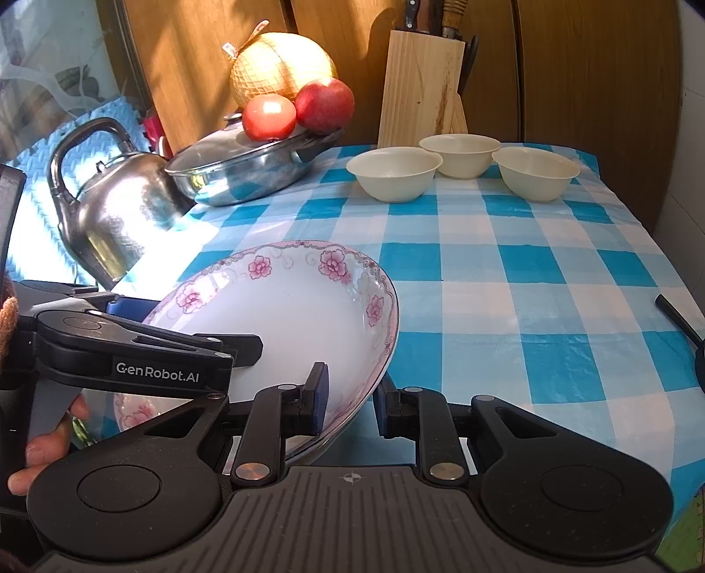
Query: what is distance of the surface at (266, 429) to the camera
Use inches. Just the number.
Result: 2.8
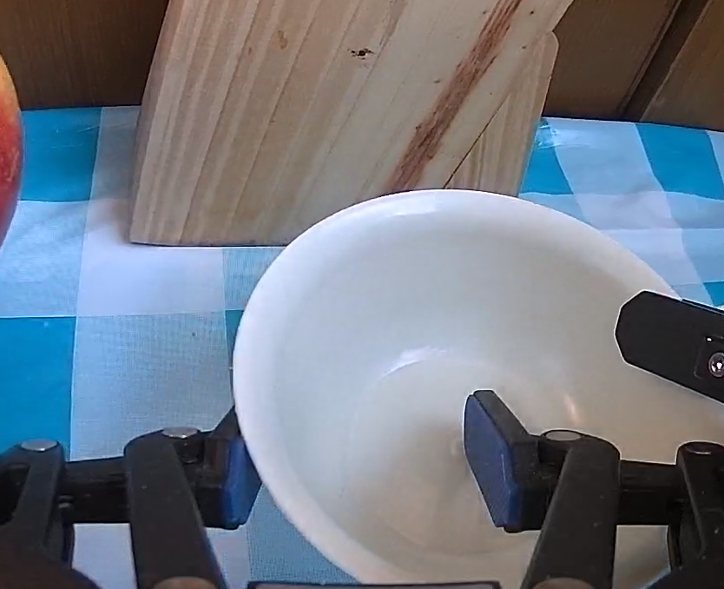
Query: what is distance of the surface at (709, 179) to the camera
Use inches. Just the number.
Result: 13.0
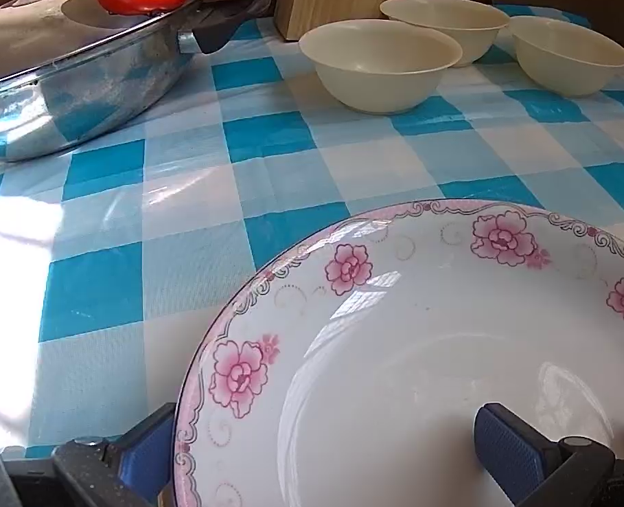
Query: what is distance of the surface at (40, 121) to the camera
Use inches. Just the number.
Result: 11.7
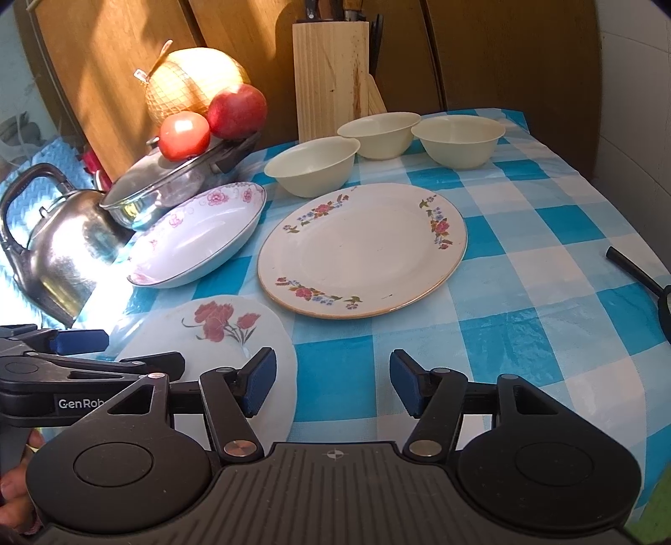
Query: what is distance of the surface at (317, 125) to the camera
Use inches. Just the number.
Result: 17.6
